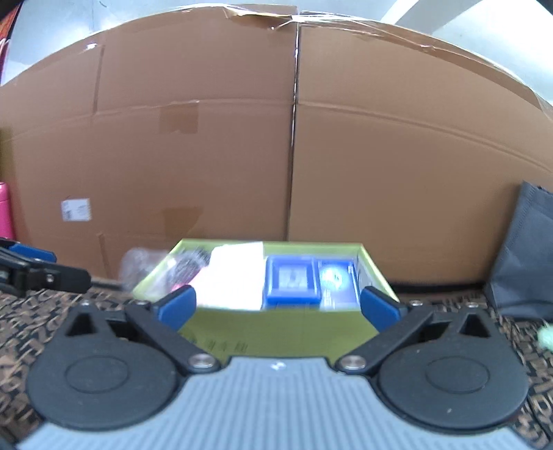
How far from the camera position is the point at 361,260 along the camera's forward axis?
299 mm

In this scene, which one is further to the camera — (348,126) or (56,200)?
(56,200)

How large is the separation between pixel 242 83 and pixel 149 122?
14.0 centimetres

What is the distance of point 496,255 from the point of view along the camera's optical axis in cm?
34.1

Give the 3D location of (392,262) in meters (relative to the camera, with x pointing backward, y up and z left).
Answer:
(-0.352, -0.054, -0.171)

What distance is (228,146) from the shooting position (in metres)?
0.32

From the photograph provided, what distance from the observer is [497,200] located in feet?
1.02

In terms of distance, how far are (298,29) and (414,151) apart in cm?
22.9

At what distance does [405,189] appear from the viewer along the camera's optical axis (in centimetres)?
32.0

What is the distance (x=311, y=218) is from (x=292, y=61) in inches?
8.31

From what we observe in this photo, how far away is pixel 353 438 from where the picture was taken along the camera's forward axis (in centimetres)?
3.2

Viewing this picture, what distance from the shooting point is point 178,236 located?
1.165ft

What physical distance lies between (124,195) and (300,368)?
14.85 inches

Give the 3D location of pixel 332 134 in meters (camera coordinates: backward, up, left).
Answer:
(-0.306, 0.115, -0.069)

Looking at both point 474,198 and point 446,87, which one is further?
point 474,198

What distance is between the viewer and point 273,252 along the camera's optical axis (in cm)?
33.4

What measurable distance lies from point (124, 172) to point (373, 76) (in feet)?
1.22

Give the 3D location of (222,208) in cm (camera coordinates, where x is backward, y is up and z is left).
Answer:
(-34.5, 2.3, 7.4)

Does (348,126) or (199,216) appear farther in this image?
(199,216)

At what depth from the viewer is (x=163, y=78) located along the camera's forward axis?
0.958 feet

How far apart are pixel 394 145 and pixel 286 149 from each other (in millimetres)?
144
